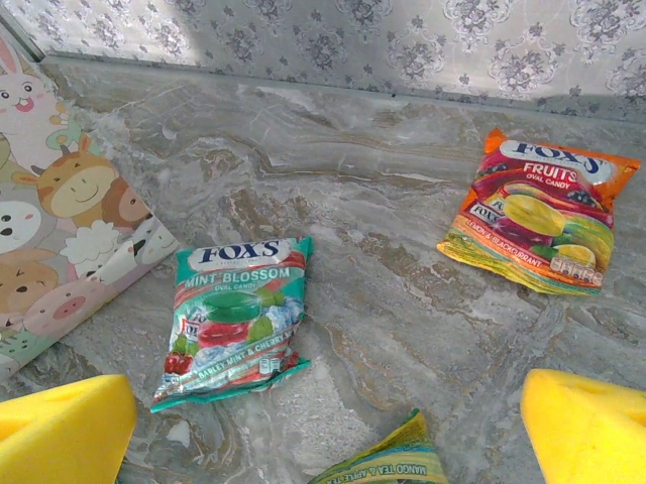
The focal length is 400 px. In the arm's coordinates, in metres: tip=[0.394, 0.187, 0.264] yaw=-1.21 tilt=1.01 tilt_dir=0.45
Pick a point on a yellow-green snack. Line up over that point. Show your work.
Yellow-green snack: at (405, 458)
Spot straight below the gripper: (376, 453)
Offset right in the picture: about 0.019 m
Offset up in the picture: about -0.004 m
Picture right, in the arm's axes = (cos(yaw), sin(yaw)) = (cos(-1.21), sin(-1.21)) = (0.353, -0.936)
Picture up, in the arm's axes = (-sin(yaw), cos(yaw)) = (0.936, 0.353)
Move = offset right * picture right + offset up * picture up = 0.019 * (0.353, -0.936) + (-0.004) * (0.936, 0.353) = (0.003, -0.019) m
New position = tip + move = (0.394, 0.187) + (0.003, -0.019) = (0.397, 0.168) m
Length of the move = sqrt(0.003^2 + (-0.019)^2) = 0.019 m
Already lined up (within 0.02 m)? 0.019 < 0.02, so yes
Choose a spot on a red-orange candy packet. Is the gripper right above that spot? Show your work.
Red-orange candy packet: at (535, 221)
Spot straight below the gripper: (376, 453)
Offset right in the picture: about 0.151 m
Offset up in the picture: about 0.171 m
Picture right, in the arm's axes = (cos(yaw), sin(yaw)) = (cos(-1.21), sin(-1.21)) = (0.353, -0.936)
Picture up, in the arm's axes = (-sin(yaw), cos(yaw)) = (0.936, 0.353)
Move = offset right * picture right + offset up * picture up = 0.151 * (0.353, -0.936) + 0.171 * (0.936, 0.353) = (0.213, -0.081) m
New position = tip + move = (0.394, 0.187) + (0.213, -0.081) = (0.607, 0.106) m
Length of the move = sqrt(0.213^2 + (-0.081)^2) = 0.228 m
Lined up (within 0.02 m)? 0.228 >= 0.02, so no
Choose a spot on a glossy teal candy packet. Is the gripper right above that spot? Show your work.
Glossy teal candy packet: at (238, 296)
Spot straight below the gripper: (376, 453)
Offset right in the picture: about -0.108 m
Offset up in the picture: about 0.123 m
Picture right, in the arm's axes = (cos(yaw), sin(yaw)) = (cos(-1.21), sin(-1.21)) = (0.353, -0.936)
Picture up, in the arm's axes = (-sin(yaw), cos(yaw)) = (0.936, 0.353)
Move = offset right * picture right + offset up * picture up = -0.108 * (0.353, -0.936) + 0.123 * (0.936, 0.353) = (0.077, 0.145) m
New position = tip + move = (0.394, 0.187) + (0.077, 0.145) = (0.471, 0.332) m
Length of the move = sqrt(0.077^2 + 0.145^2) = 0.164 m
Lined up (within 0.02 m)? 0.164 >= 0.02, so no
